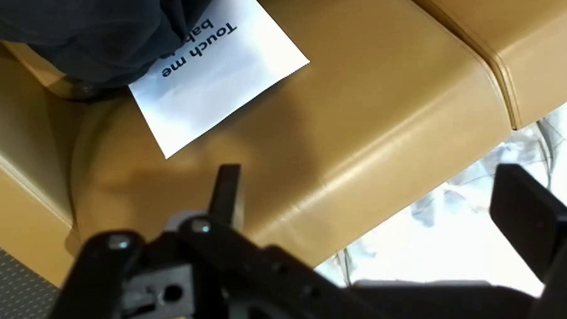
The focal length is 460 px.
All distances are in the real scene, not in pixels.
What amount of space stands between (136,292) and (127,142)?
0.617 m

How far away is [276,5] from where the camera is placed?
722 mm

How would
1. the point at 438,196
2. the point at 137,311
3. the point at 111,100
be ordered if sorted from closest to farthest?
the point at 137,311 < the point at 111,100 < the point at 438,196

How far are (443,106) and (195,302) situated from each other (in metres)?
0.512

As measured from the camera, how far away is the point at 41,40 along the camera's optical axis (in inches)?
20.99

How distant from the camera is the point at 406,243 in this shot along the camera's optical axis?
37.75 inches

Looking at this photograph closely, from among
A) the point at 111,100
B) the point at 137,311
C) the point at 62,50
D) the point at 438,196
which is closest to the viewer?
the point at 137,311

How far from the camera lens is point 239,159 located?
0.604 m

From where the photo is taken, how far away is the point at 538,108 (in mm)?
617

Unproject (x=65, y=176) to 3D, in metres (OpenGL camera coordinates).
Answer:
(-0.330, -0.026, -0.702)

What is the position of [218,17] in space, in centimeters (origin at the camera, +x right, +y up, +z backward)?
(-9.6, 21.0, -67.6)

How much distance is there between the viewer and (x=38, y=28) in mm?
523

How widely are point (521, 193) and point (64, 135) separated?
2.530 feet

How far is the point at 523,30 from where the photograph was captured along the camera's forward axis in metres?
0.566

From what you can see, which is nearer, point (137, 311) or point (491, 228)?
point (137, 311)

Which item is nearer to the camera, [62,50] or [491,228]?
[62,50]

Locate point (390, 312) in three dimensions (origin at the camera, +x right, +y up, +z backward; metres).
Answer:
(0.021, -0.030, -0.091)

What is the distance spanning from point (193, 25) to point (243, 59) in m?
0.093

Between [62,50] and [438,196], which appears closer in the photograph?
[62,50]

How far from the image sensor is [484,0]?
23.41 inches

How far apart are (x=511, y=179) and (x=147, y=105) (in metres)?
0.572

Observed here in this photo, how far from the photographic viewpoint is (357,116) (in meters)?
0.580

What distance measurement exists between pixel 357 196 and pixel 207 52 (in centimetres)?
29.2
